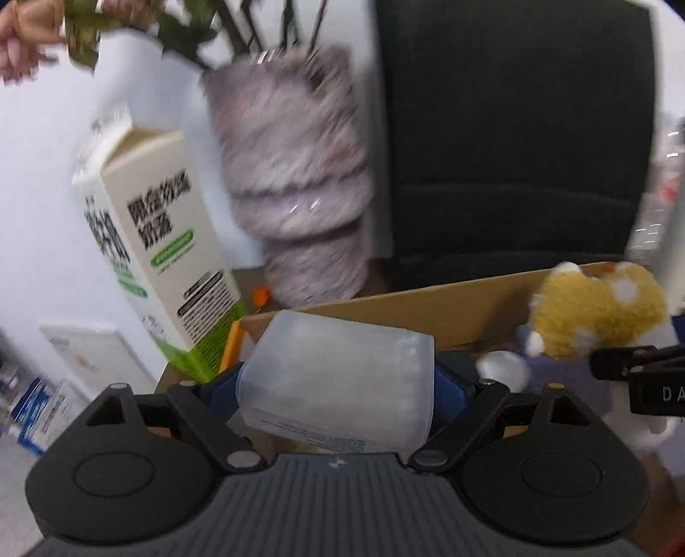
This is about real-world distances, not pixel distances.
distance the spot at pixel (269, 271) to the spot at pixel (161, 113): 23.9 centimetres
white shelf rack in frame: 0
